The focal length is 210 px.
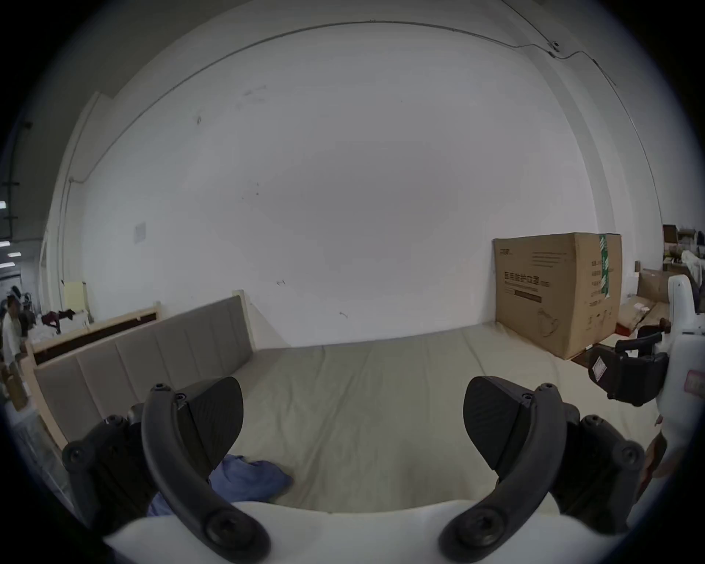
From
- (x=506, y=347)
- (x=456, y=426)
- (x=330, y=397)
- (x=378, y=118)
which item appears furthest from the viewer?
(x=378, y=118)

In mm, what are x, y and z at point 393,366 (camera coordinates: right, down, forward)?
(167, 345, 814)

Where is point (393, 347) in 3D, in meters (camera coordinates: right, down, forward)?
(0.202, 0.320, 0.986)

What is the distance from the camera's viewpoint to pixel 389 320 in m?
1.123

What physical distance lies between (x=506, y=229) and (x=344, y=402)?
4.164 ft

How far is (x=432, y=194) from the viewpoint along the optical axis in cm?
102.7

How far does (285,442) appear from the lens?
1.440ft

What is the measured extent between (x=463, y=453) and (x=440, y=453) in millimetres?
55

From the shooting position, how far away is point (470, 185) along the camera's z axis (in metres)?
1.003

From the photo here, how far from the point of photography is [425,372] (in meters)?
0.720

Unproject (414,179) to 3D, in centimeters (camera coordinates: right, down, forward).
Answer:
(33.4, -56.4, 102.2)

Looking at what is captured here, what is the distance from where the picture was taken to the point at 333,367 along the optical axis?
867 mm

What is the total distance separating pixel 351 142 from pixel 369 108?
28.1 cm

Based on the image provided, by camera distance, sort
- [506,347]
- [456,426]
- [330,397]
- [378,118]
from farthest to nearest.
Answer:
[378,118] → [506,347] → [330,397] → [456,426]

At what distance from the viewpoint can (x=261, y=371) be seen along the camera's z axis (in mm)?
872

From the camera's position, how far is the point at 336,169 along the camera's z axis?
1037mm

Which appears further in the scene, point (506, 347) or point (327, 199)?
point (327, 199)

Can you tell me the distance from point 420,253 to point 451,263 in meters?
0.193

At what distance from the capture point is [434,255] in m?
1.072

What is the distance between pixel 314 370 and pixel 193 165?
1.593 meters

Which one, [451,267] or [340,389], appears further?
[451,267]

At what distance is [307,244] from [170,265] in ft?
3.605
